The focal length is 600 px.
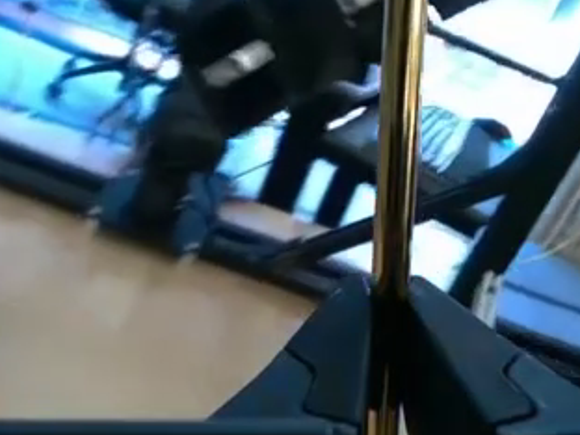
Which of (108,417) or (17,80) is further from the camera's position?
(17,80)

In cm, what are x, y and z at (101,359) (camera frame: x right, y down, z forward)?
(-15.7, 11.9, 51.7)

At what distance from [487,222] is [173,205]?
0.347m

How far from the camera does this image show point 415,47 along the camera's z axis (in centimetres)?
9.0

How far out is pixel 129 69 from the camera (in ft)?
10.199

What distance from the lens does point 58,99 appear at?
109.43 inches

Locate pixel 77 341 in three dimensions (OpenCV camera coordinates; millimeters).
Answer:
(-180, 105, 526)

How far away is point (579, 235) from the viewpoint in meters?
3.490

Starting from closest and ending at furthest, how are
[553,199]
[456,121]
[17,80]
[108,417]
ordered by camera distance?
[108,417]
[553,199]
[456,121]
[17,80]

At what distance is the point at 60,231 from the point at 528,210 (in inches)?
19.57

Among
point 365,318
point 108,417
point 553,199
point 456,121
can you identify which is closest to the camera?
point 365,318

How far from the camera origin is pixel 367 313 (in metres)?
0.088

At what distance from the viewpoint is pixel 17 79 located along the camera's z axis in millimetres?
2769

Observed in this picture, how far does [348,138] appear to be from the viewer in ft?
3.374

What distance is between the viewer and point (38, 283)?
1.865 ft

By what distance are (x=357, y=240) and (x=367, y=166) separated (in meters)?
0.346

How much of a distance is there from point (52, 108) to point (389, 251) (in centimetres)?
283.1

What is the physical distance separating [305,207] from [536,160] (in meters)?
0.530

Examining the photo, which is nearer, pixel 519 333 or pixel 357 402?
pixel 357 402

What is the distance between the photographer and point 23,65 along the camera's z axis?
2.874 meters

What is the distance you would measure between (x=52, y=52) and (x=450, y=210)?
2917 millimetres

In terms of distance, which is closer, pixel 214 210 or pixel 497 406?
pixel 497 406

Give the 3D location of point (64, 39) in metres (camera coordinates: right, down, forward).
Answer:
(-1.148, -0.908, 3.100)
